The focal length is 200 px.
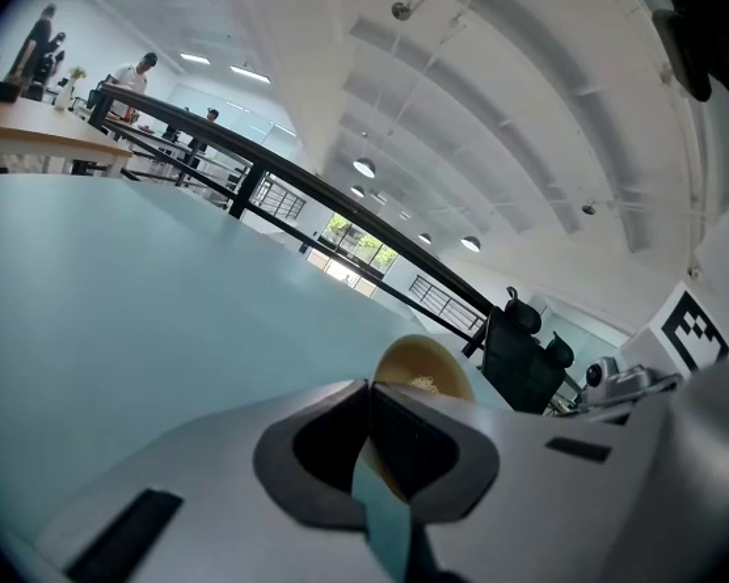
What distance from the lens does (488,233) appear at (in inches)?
191.94

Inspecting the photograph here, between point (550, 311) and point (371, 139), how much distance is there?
251.27 inches

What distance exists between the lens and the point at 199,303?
7.45 inches

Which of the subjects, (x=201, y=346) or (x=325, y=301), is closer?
(x=201, y=346)

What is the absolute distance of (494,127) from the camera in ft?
7.553

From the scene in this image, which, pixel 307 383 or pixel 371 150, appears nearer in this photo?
pixel 307 383

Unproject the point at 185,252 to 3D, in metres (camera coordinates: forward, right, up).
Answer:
(0.241, -0.274, 0.059)

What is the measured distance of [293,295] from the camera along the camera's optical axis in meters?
0.354

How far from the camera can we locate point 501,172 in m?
3.027

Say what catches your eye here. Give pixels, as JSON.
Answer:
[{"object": "bowl", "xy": [425, 366]}]

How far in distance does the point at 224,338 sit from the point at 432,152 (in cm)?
497.5

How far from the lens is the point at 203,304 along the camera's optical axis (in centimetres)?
19.3

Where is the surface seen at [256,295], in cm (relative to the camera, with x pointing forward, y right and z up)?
(28.0, -16.4, -0.6)

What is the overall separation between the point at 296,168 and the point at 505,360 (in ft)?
3.866

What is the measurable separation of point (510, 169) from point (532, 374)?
3.850 metres

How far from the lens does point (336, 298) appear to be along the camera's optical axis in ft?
1.592

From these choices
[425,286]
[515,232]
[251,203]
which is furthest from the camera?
[425,286]

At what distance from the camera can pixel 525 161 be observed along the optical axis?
2478 mm
